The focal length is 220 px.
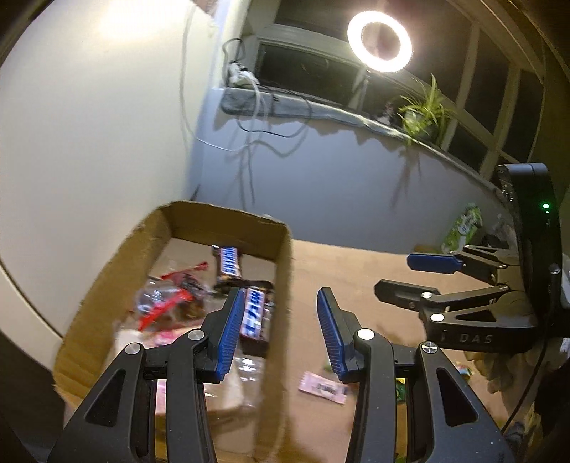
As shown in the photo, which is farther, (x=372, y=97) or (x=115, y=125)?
(x=372, y=97)

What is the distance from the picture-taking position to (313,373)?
183 millimetres

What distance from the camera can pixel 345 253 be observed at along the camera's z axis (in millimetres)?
342

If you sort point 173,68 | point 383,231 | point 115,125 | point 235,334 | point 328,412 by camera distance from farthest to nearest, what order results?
point 383,231, point 173,68, point 115,125, point 328,412, point 235,334

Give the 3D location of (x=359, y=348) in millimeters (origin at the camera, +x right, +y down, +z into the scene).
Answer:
(30, 42, 71)

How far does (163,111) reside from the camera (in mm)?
294

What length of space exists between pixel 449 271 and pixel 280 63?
4.519 ft

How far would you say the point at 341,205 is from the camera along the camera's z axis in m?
0.755

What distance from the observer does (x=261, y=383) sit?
0.166 m

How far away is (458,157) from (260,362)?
6.828ft

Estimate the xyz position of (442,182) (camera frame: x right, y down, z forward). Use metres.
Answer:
(0.664, -0.223, 0.695)

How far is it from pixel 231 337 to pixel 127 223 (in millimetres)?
286

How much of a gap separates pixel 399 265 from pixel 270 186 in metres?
0.483

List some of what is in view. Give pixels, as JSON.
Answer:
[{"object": "red-and-clear wrapped snack", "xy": [167, 303]}, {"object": "cardboard box", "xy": [281, 270]}]

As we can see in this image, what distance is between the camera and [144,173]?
0.967ft

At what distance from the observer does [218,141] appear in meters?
0.604

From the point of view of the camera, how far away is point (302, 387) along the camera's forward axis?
0.170 m

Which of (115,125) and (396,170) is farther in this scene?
(396,170)
